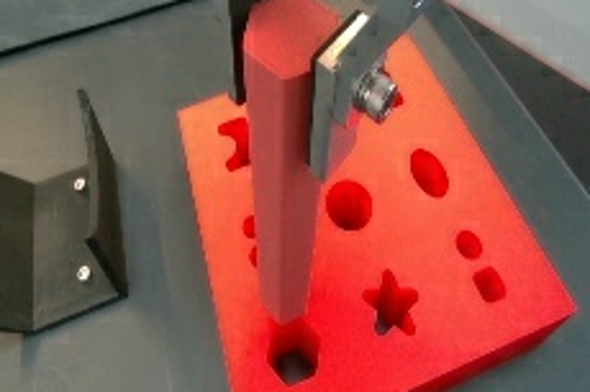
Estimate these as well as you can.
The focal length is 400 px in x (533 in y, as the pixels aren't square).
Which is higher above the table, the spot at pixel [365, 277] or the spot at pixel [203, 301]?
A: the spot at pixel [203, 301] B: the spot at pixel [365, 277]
B
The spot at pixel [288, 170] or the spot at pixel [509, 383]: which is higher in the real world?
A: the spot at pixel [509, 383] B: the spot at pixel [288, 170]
B
